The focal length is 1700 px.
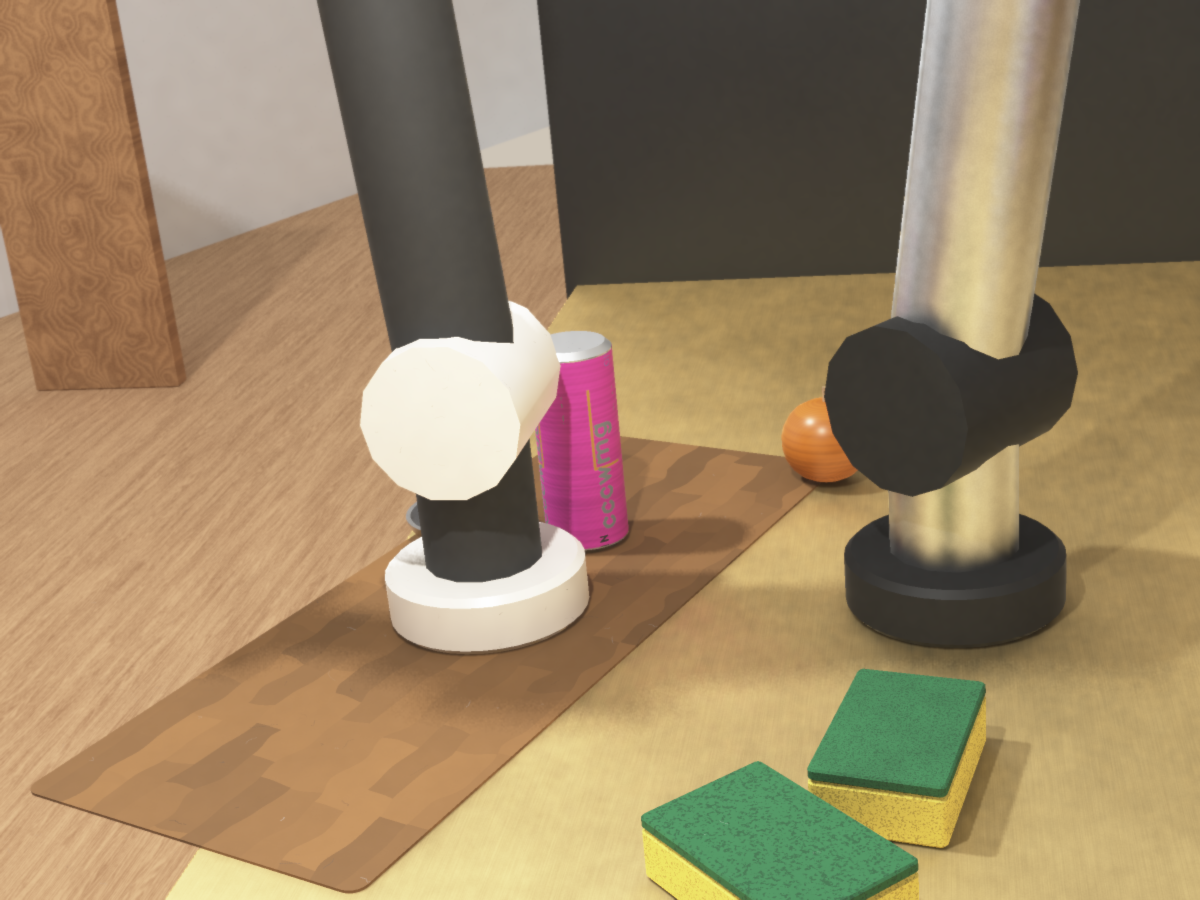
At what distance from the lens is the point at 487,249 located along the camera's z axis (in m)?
0.924

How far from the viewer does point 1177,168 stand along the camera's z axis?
154.3cm

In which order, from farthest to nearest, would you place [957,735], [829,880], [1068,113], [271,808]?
[1068,113] → [271,808] → [957,735] → [829,880]

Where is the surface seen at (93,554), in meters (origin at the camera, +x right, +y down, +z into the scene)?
(-0.838, 0.173, 2.813)

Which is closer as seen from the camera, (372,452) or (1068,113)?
(372,452)

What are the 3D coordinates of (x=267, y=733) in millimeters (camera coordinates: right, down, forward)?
(-177, 151, 903)

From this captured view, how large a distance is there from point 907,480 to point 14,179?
9.844 ft

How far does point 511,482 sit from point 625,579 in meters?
0.119

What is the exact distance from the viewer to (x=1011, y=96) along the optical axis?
2.688 ft

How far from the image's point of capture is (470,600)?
953mm

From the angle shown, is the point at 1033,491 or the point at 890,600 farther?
the point at 1033,491

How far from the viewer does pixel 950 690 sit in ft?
2.687

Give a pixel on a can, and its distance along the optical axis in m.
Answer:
[583,445], 1.051 m

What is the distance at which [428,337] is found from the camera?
922 mm

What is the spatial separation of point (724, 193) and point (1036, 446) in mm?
535

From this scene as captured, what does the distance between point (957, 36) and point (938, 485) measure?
0.230 metres

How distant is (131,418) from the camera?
345.9cm

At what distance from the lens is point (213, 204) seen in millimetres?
4852
